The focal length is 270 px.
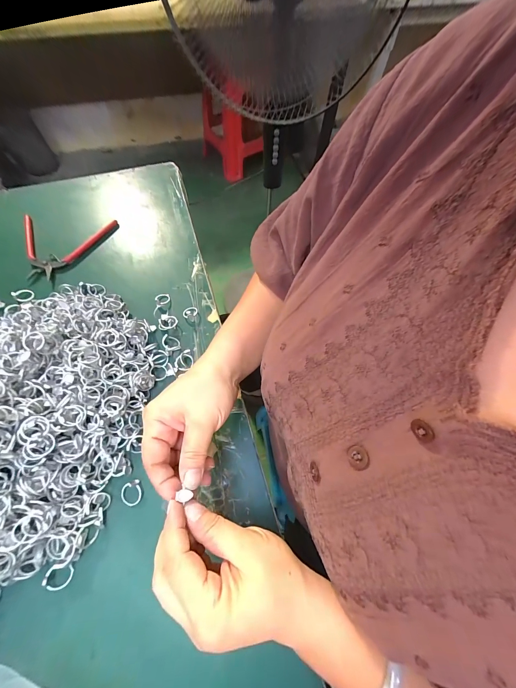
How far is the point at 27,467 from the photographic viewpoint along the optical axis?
0.246m

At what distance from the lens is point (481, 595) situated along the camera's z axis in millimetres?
114

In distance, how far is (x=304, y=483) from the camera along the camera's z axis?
0.199 meters

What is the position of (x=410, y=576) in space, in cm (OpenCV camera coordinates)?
(7.6, 11.6, 13.3)

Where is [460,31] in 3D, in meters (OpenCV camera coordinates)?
(0.107, -0.165, 0.141)

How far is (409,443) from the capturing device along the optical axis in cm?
14.7

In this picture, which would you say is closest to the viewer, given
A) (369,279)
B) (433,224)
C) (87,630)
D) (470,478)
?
(470,478)

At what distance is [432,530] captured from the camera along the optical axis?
5.10 inches

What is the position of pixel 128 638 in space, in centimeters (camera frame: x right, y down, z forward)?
(-11.1, 25.3, 22.9)

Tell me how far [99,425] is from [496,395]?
322 mm

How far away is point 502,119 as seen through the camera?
127mm

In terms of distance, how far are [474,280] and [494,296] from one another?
1.4 cm

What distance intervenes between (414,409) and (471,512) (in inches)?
1.97

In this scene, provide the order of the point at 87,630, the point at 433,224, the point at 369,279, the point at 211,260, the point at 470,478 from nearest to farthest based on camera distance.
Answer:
1. the point at 470,478
2. the point at 433,224
3. the point at 369,279
4. the point at 87,630
5. the point at 211,260

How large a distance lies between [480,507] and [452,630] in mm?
58

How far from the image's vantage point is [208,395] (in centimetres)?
22.2

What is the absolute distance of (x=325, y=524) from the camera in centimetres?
17.4

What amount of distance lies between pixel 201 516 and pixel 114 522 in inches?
4.91

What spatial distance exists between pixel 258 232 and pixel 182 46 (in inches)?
15.22

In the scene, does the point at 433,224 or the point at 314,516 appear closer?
the point at 433,224

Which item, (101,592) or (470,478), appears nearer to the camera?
(470,478)

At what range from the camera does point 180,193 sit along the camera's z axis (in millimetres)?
460
